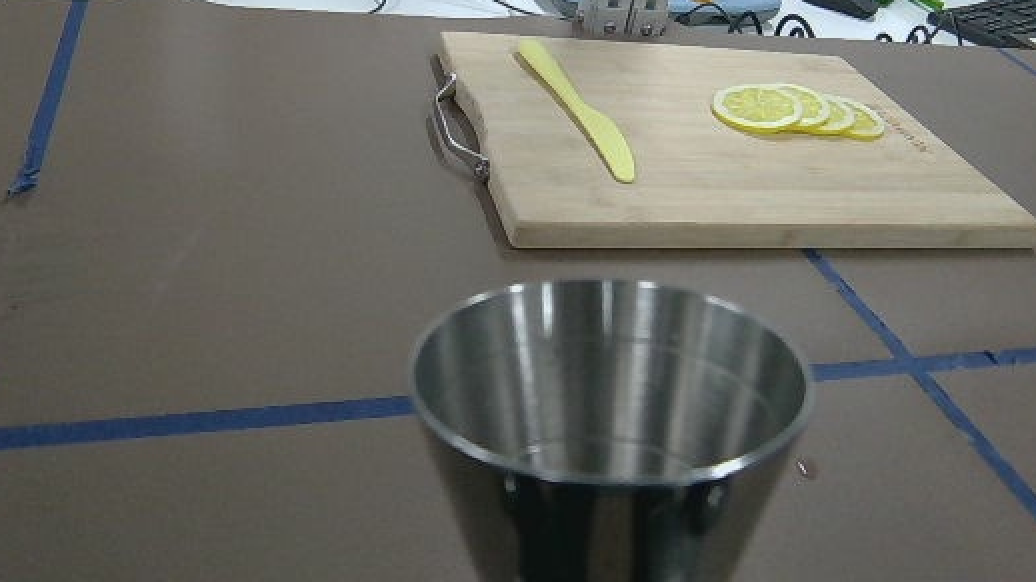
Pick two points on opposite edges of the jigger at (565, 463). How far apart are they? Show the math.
True size ≈ 4.2 cm
Edges: (435, 463), (783, 463)
Size in the image = 783 − 435 = 348 px
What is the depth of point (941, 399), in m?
0.42
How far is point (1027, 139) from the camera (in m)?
0.71
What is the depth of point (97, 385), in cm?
35.0
